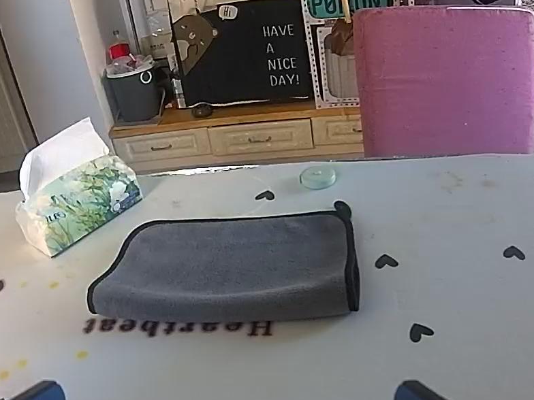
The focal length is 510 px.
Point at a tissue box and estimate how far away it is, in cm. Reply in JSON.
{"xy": [99, 188], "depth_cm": 70.2}
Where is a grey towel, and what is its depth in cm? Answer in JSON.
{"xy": [281, 268], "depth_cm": 56.1}
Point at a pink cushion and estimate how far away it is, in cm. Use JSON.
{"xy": [447, 81], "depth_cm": 173.2}
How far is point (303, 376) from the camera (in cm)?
45.5
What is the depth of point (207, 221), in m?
0.673
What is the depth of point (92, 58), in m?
2.216
